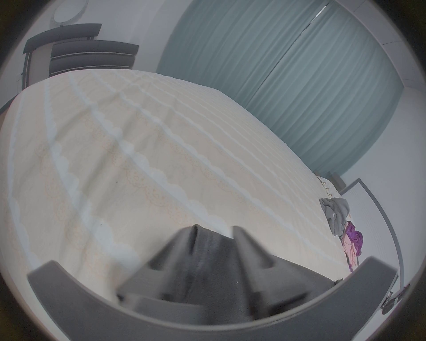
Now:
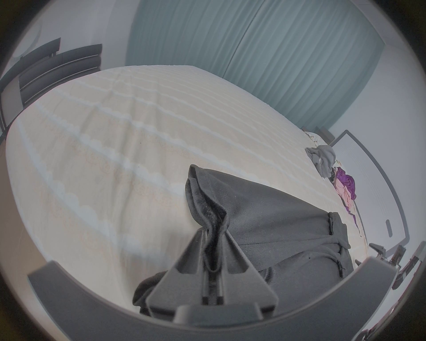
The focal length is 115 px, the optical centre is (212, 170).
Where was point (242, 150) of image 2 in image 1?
[260, 210]
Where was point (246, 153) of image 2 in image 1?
[265, 215]
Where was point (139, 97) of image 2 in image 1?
[147, 109]
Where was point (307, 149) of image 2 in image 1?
[321, 200]
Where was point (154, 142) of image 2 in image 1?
[138, 184]
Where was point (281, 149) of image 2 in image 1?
[300, 203]
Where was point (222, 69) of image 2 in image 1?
[246, 99]
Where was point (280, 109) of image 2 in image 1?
[296, 149]
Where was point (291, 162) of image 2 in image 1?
[309, 221]
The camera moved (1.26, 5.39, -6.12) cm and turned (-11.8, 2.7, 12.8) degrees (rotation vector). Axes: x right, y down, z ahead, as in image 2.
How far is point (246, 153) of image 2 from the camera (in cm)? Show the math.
Same point in image 1: (265, 215)
Lens distortion: too large to triangulate
Estimated depth ≈ 24.6 cm
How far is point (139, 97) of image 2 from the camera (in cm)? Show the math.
Same point in image 1: (147, 109)
Lens distortion: too large to triangulate
Estimated depth ≈ 21.8 cm
